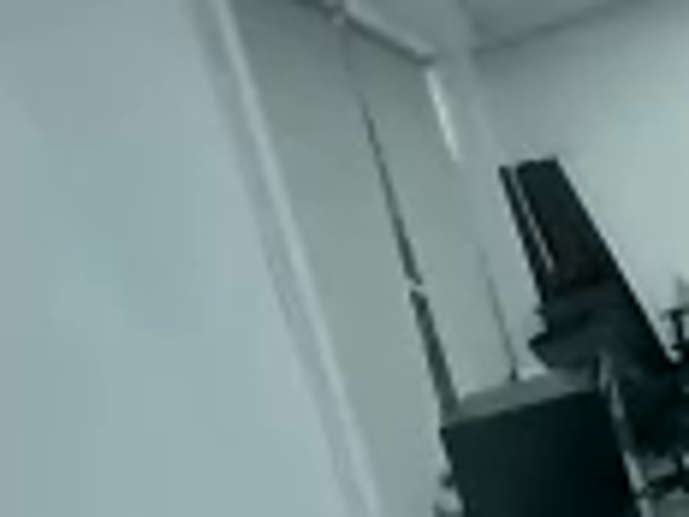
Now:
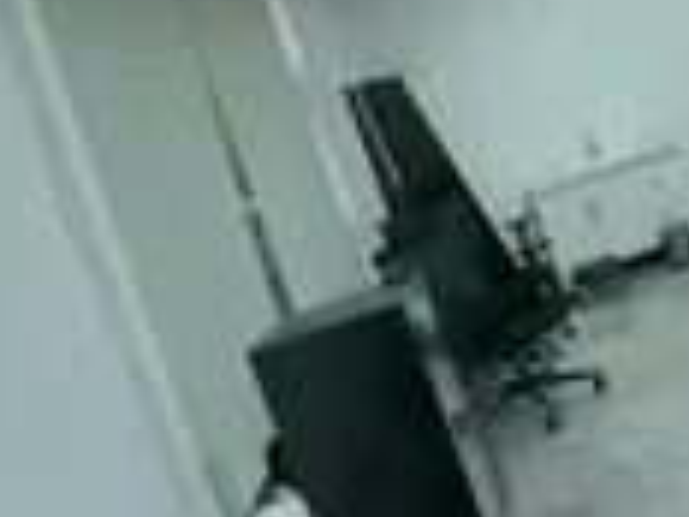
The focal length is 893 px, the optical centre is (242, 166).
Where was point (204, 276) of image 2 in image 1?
[390, 355]
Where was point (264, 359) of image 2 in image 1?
[454, 438]
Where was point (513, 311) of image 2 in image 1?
[672, 404]
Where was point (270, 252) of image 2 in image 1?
[433, 334]
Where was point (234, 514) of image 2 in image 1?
out of view
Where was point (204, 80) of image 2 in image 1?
[376, 157]
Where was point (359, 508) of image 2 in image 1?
out of view
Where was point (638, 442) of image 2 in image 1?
out of view
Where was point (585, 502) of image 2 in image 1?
out of view
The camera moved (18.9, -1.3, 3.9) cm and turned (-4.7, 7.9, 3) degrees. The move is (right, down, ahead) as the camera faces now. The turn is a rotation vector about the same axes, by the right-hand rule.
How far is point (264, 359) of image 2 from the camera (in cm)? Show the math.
Match in image 1: (454, 438)
Lens distortion: too large to triangulate
Depth by eye ≈ 207.6 cm
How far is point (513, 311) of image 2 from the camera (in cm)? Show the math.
Match in image 1: (672, 404)
Lens distortion: too large to triangulate
Depth by eye ≈ 410.8 cm
